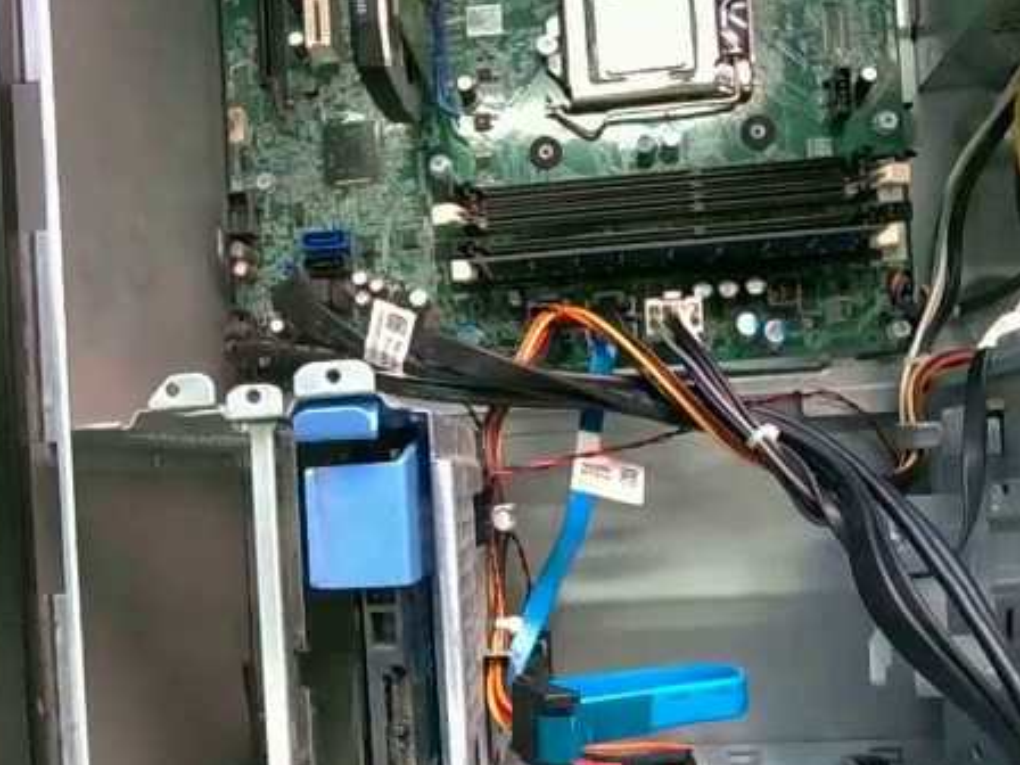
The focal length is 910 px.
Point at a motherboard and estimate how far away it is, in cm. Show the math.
Pixel: (492, 119)
Opposite edges: (228, 141), (907, 141)
Span in the image = 907 - 228 = 679 px
Actual span ≈ 24.2 cm
Distance = focal length × actual span / span in the image = 910 × 24.2 / 679 = 32.4 cm
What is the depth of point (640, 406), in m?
0.271
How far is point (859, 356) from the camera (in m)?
0.317
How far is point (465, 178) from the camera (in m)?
0.327
